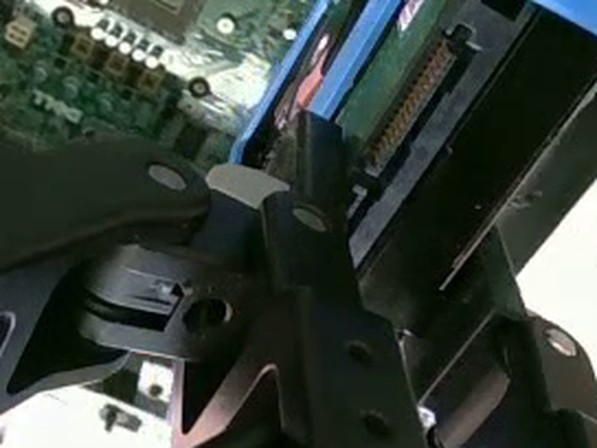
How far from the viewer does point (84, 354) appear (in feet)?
0.348

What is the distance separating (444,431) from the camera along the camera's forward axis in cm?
12.7

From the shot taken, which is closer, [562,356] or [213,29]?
[562,356]

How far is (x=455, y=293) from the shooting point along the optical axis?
0.141 metres

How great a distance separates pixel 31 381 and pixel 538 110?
8.1 cm

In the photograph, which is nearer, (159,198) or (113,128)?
(159,198)

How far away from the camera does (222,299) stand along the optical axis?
0.376 feet

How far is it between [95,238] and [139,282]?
15mm

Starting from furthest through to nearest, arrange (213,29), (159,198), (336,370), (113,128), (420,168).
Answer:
(113,128) → (213,29) → (420,168) → (159,198) → (336,370)

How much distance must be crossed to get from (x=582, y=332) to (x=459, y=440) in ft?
1.464

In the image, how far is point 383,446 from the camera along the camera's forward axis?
79mm

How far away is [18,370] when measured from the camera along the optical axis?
0.099 meters

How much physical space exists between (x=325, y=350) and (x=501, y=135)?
0.057 meters

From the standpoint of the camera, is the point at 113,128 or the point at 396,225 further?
the point at 113,128

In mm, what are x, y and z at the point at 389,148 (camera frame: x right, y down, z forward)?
(14, -12, 139)

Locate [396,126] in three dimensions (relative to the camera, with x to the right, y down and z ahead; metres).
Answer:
(0.015, -0.015, 0.137)

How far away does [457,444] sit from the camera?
12.5 cm

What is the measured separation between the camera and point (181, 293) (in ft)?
0.378

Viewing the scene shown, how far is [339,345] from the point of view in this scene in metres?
0.090

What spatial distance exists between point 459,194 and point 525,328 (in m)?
0.023

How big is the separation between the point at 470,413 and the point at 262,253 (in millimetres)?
39

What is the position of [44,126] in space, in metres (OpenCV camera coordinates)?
(-0.134, -0.052, 0.465)

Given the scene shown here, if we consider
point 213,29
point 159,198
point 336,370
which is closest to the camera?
point 336,370
